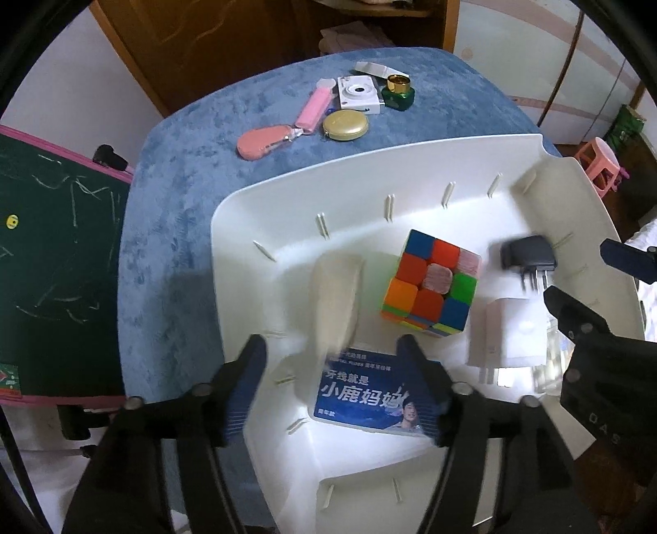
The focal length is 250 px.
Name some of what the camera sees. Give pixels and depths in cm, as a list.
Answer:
- beige box (336, 300): 16.8 cm
- cube (431, 284): 14.2 cm
- white tray (255, 230): 17.9 cm

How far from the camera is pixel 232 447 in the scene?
0.17m

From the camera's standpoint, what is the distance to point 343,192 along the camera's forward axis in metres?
0.17

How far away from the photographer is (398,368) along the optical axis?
0.488 feet

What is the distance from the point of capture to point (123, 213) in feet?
1.30

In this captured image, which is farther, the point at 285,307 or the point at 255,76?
the point at 255,76

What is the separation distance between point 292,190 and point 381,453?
204mm

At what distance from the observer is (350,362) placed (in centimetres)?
15.4

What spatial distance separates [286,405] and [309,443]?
0.131 ft

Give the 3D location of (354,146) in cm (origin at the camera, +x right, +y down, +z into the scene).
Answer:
(2.7, -13.9, 25.0)

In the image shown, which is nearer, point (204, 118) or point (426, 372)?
point (426, 372)

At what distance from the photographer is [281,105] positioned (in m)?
0.29

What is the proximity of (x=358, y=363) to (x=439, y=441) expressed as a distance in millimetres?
94

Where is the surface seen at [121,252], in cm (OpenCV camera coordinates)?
(-28.1, -3.0, 25.6)

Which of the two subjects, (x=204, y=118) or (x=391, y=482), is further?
(x=204, y=118)

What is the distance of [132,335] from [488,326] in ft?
1.17

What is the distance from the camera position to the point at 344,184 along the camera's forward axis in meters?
0.16

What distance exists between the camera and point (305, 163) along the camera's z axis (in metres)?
0.25
